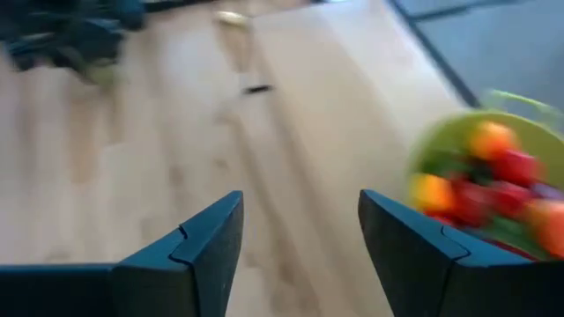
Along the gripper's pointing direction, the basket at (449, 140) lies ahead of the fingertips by 13.1 centimetres.
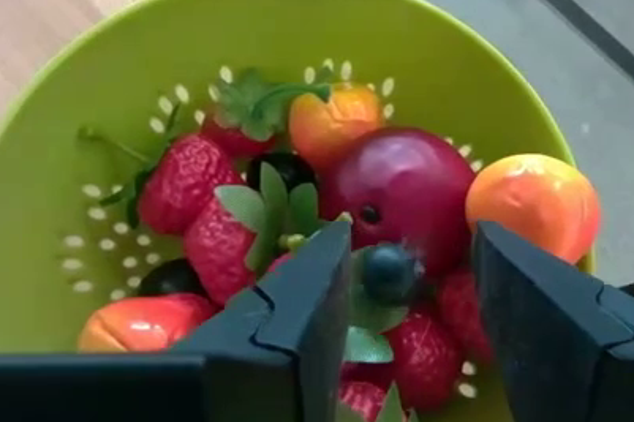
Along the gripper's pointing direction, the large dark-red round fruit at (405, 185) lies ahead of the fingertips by 2.7 centimetres.
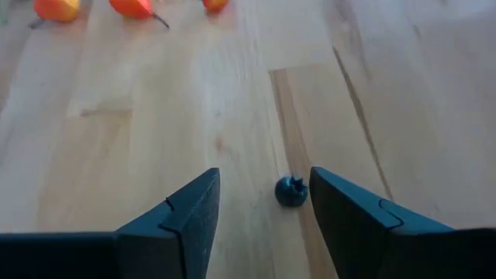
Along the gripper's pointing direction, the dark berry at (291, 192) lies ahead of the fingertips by 0.8 centimetres.
